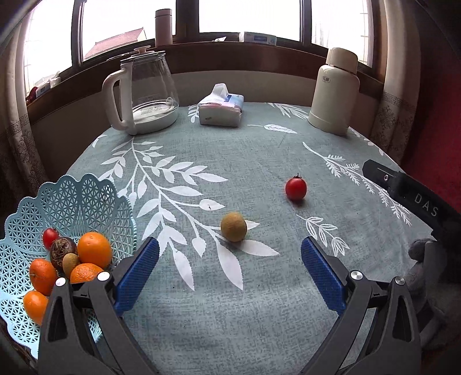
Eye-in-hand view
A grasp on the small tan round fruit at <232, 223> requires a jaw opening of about 0.025 metres.
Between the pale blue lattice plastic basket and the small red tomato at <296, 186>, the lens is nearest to the pale blue lattice plastic basket.
